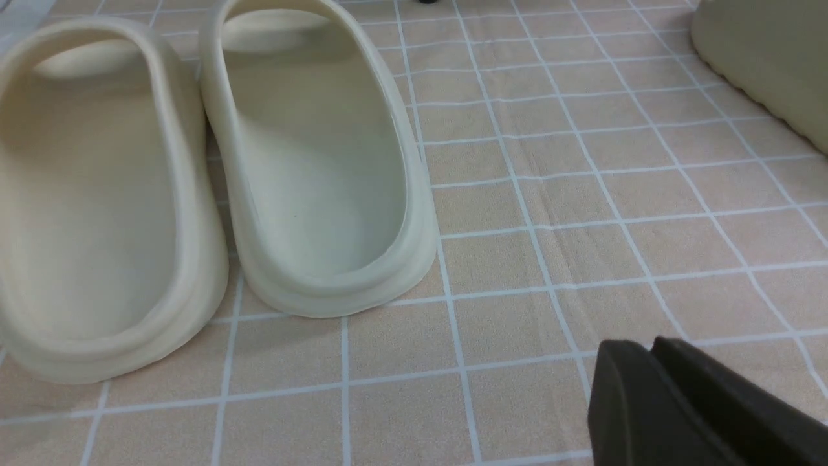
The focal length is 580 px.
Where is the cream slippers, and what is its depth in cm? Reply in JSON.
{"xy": [310, 162], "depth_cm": 31.2}
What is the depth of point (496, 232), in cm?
29.7
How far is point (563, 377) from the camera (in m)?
0.238
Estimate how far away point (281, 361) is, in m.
0.245
